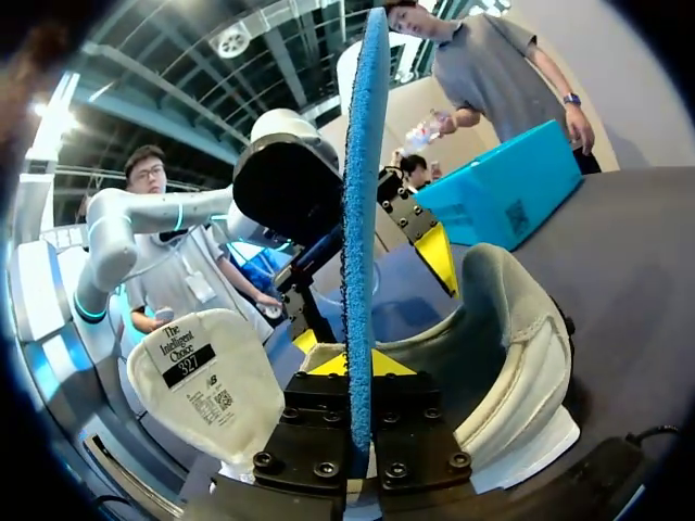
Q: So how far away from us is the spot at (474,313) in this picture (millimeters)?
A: 107
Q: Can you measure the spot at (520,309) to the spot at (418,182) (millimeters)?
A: 1736
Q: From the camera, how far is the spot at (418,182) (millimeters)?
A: 1634
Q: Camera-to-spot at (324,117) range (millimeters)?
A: 4591
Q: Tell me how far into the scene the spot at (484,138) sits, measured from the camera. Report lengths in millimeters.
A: 1745
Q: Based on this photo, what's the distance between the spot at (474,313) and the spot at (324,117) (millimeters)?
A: 5832
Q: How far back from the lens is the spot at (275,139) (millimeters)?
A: 126
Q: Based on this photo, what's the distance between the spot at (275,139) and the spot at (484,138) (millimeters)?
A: 2357
